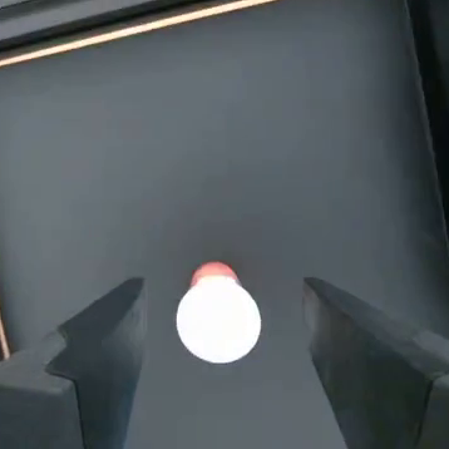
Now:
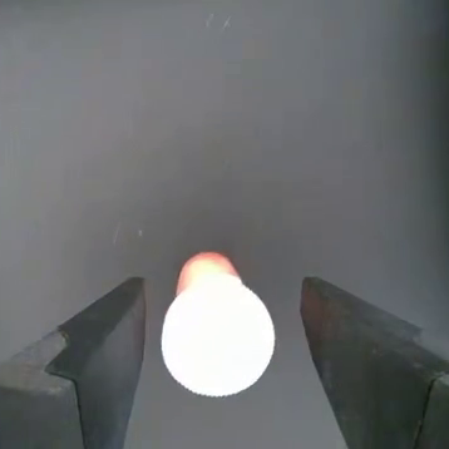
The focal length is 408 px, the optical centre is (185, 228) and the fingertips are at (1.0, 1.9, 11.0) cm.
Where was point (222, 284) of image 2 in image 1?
[221, 281]
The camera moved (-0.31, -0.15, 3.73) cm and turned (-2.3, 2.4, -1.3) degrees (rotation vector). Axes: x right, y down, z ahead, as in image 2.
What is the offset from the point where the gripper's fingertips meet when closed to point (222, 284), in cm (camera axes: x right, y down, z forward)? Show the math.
Same point in image 1: (221, 281)
Lens distortion: small
Without the rotation = (221, 281) rotated by (2.3, -2.4, 1.3) degrees = (203, 265)
Disparity in x = 203 - 222 = -19 px
Pixels from centre = 203 - 185 = 18 px
Depth = (focal length · move right - pixels from centre · move ahead) / disparity = (408 · (-0.31) - 18 · 3.73) / (-19) = (-126.48 - 67.14) / (-19) = -193.62 / (-19) = 10.2 cm
Right of the camera = (x - centre x) · depth / focal length = (222 - 185) · 10.2 / 408 = 0.9 cm
Down from the camera = (y - centre y) · depth / focal length = (284 - 228) · 10.2 / 408 = 1.4 cm
Offset = (right, down, depth) - fingertips = (0.9, 1.4, 10.2) - (1.0, 1.9, 11.0) = (-0.1, -0.5, -0.8) cm
Is that point where the fingertips would close? yes
